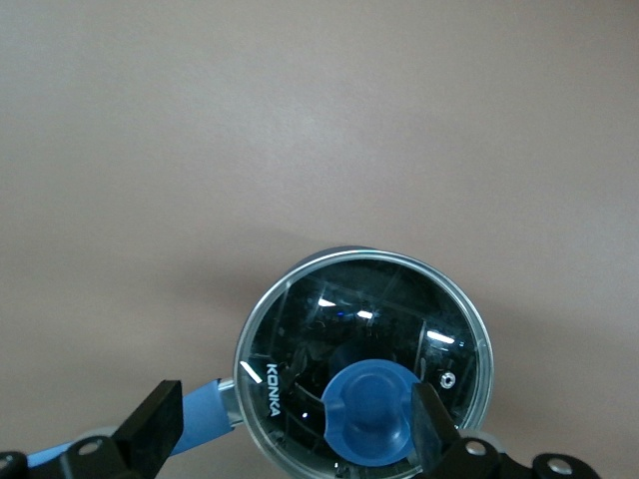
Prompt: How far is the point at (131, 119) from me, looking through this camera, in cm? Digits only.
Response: 32.1

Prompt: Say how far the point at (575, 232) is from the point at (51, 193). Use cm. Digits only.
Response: 45.3

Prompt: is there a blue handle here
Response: yep

